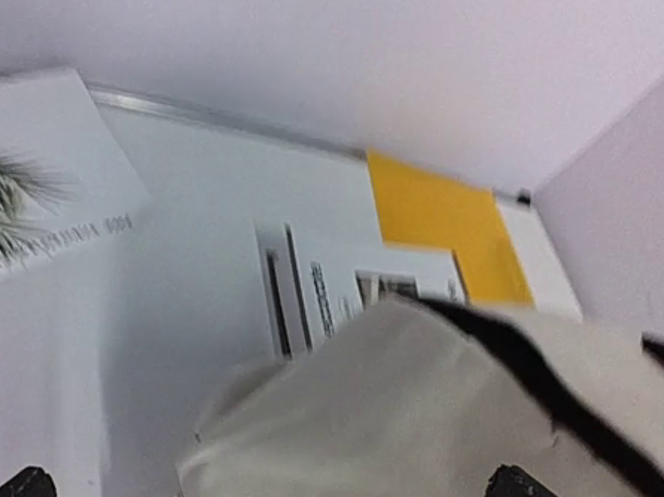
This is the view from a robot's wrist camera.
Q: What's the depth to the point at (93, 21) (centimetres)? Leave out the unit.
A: 43.9
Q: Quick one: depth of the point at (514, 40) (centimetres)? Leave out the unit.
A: 59.7
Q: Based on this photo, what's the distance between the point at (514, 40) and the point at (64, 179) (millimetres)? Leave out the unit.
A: 554
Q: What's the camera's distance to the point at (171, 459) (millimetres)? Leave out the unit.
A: 331
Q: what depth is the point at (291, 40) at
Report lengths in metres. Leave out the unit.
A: 0.528
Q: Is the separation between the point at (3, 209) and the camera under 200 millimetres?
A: Nope.
